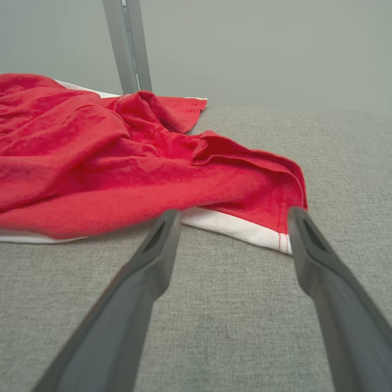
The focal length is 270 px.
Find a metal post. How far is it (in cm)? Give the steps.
Pixel: (127, 43)
Edges: (112, 48), (145, 43)
Span in pixels = √((145 − 112)² + (48 − 43)²) = 33 px
Physical span ≈ 7.5 cm
Distance from the camera = focal length × physical span / span in pixels = 270 × 7.5 / 33 = 61.4 cm
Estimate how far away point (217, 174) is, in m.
0.20
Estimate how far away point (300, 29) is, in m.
0.58
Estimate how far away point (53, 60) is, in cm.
61.3
